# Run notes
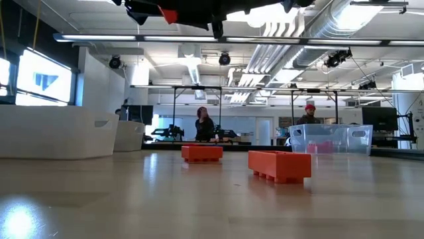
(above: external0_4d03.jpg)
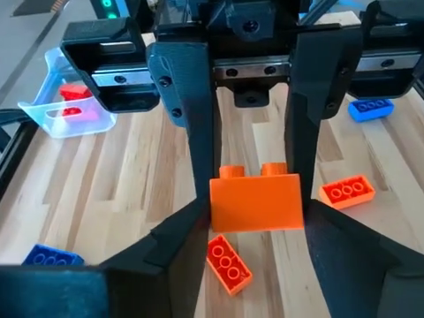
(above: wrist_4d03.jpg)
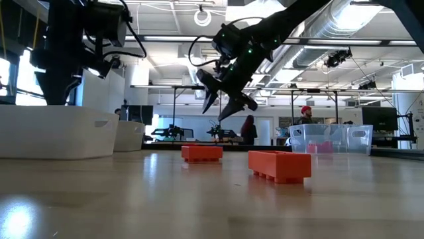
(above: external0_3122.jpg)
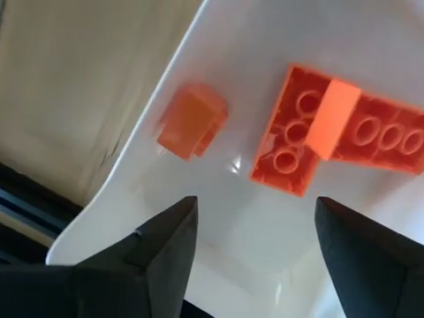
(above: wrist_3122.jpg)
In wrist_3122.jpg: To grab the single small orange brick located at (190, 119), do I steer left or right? Looks like left.
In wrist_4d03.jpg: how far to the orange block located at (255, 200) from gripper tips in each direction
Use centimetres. It's 0.3cm to the left, 0.6cm up and 0.2cm back.
